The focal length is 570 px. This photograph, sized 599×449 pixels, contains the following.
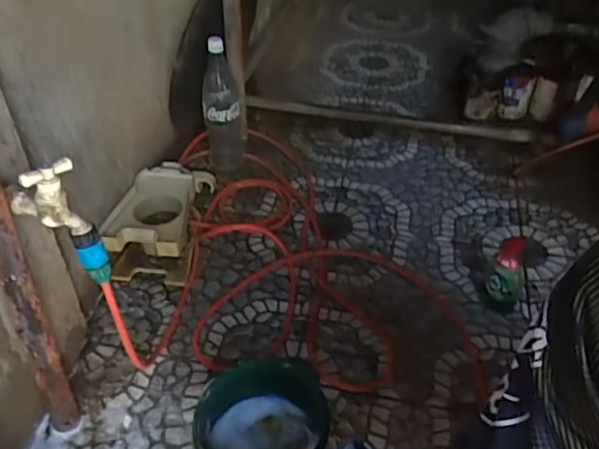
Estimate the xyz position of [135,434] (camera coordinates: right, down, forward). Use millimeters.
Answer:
(-255, 326, 883)

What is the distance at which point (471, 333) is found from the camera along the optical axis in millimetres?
1027

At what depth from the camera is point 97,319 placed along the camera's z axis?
1059mm

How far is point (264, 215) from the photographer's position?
1281 mm

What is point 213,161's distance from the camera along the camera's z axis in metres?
1.42

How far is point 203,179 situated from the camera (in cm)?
117.8

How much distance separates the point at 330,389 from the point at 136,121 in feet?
2.41

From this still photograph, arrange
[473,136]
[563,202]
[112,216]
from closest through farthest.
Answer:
[112,216] → [563,202] → [473,136]

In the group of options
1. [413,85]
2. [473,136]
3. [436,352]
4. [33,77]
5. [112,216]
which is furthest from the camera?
[413,85]

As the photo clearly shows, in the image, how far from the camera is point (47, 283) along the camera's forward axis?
0.87 metres

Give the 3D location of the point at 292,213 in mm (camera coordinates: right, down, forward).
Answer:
(-15, -25, 1275)

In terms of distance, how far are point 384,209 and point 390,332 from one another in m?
0.34

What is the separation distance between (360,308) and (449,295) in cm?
17.3

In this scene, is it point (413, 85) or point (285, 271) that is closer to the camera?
point (285, 271)

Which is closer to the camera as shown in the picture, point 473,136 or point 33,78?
point 33,78

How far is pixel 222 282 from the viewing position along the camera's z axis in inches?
44.24

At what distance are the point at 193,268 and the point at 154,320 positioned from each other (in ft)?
0.46

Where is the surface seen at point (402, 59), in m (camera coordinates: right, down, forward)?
(0.329, -0.528, 1.836)

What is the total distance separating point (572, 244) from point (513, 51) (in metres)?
0.50

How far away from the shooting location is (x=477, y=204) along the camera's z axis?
1.28 m

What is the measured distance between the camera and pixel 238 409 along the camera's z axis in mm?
802

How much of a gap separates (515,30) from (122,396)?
1.18 meters

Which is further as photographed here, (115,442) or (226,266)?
(226,266)
